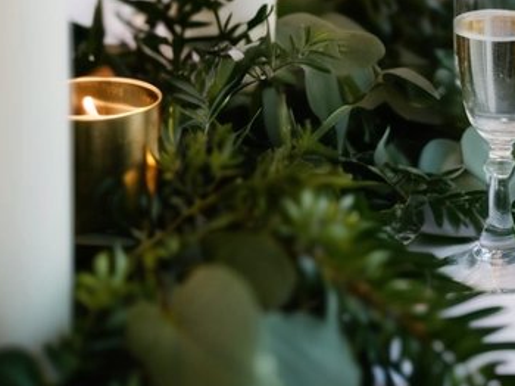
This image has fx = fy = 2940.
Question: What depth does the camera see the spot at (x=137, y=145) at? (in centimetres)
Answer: approximately 119.6 cm

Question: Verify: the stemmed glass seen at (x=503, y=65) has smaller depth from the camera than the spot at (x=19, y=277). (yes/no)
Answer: no

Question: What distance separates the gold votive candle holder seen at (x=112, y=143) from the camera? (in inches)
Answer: approximately 46.9 in

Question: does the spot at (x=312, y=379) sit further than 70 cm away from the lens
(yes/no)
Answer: yes

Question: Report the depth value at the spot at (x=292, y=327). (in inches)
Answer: approximately 43.7 in

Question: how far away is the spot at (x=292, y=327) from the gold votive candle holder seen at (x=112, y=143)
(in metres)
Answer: approximately 0.125 m

